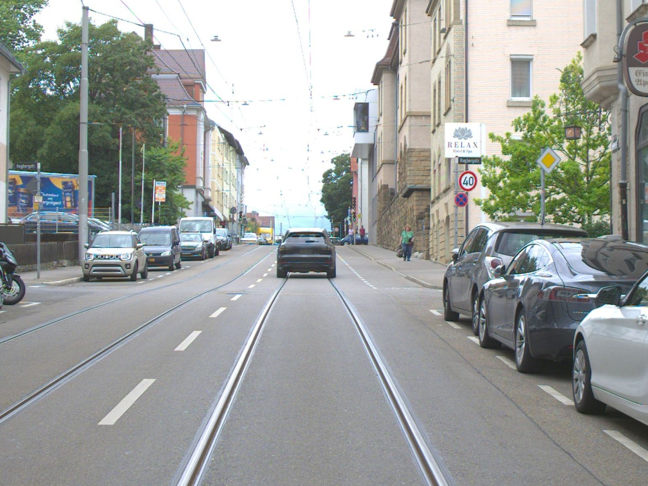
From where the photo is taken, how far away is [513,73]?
2244 inches

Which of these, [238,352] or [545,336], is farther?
[238,352]

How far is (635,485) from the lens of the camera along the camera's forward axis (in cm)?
871

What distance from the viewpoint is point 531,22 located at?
57077 millimetres

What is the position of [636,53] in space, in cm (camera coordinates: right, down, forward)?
(474, -285, 2181)

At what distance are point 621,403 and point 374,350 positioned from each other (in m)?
6.37

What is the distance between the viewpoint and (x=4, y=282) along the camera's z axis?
23.6 metres

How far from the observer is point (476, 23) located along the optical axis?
187 feet

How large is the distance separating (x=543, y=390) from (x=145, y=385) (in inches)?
147

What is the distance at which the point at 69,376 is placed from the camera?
13.9m

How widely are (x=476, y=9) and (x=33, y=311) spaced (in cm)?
3687

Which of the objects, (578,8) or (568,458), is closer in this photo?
(568,458)

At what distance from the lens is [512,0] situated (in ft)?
188

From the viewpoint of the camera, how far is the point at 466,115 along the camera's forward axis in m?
57.0

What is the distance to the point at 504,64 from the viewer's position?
5705 centimetres

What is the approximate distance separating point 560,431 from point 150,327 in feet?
33.1

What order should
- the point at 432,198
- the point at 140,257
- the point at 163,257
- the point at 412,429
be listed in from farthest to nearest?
the point at 432,198, the point at 163,257, the point at 140,257, the point at 412,429

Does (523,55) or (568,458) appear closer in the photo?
(568,458)

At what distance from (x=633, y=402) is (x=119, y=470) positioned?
3904mm

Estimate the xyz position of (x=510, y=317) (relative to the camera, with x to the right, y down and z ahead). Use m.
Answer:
(2.21, 0.87, 17.05)

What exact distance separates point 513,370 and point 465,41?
42.9 m

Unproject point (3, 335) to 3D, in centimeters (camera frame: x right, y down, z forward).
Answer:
(-415, 119, 1862)

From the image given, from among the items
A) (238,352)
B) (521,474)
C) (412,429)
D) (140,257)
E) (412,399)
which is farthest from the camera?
(140,257)
